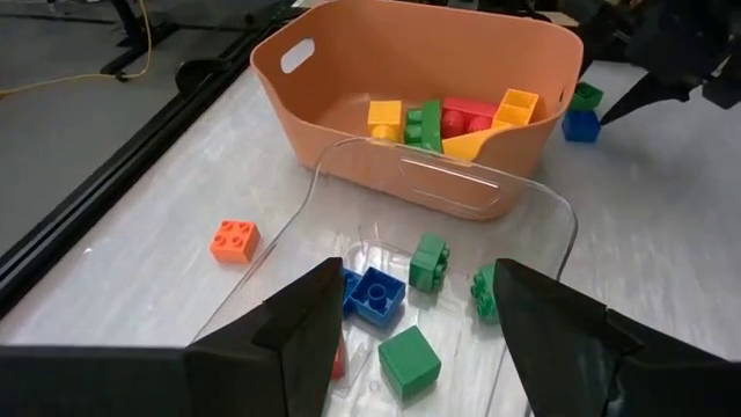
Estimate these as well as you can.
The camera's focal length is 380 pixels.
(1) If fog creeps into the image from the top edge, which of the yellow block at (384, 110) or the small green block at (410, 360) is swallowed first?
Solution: the yellow block
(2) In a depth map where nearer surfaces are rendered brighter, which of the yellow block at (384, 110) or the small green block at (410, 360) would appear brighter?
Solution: the small green block
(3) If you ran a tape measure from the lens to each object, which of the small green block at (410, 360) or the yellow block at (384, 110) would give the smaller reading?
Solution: the small green block
